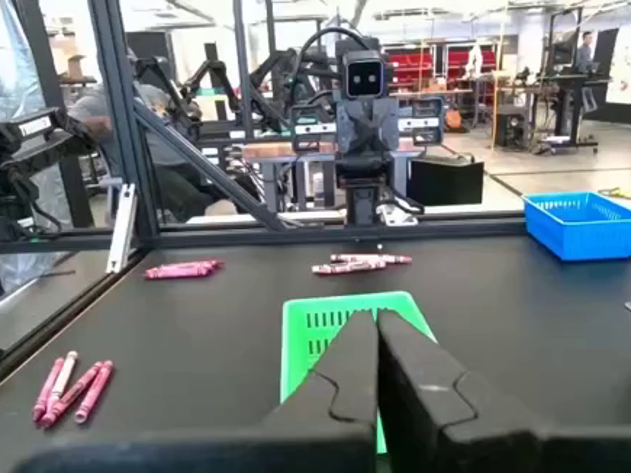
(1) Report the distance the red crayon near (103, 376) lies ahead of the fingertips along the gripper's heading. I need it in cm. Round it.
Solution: Around 26 centimetres to go.
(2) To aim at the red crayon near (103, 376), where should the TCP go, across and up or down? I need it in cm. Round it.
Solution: 21 centimetres left and 19 centimetres down should do it.
